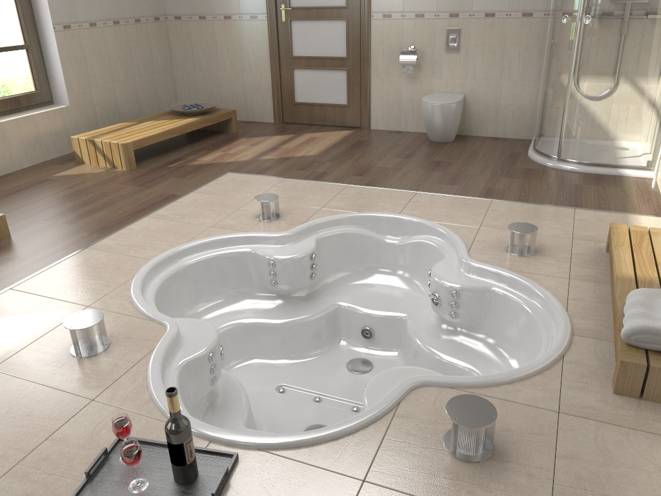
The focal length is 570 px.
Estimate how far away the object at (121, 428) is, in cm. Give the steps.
Opposite edges: (122, 412), (122, 440)
Real size ≈ 8.2 cm
Apparent size = 440 − 412 = 28 px
Depth = focal length × real size ÷ apparent size = 570 × 8.2 ÷ 28 = 166.9 cm
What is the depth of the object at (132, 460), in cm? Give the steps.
Opposite edges: (128, 439), (139, 492)
Real size ≈ 15.2 cm
Apparent size = √((139 − 128)² + (492 − 439)²) = 54 px
Depth = focal length × real size ÷ apparent size = 570 × 15.2 ÷ 54 = 160.4 cm
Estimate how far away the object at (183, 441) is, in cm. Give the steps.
Opposite edges: (170, 387), (187, 484)
Real size ≈ 27.6 cm
Apparent size = √((187 − 170)² + (484 − 387)²) = 98 px
Depth = focal length × real size ÷ apparent size = 570 × 27.6 ÷ 98 = 160.5 cm
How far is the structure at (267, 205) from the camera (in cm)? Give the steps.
Opposite edges: (266, 193), (266, 221)
Real size ≈ 17.5 cm
Apparent size = 221 − 193 = 28 px
Depth = focal length × real size ÷ apparent size = 570 × 17.5 ÷ 28 = 356.2 cm
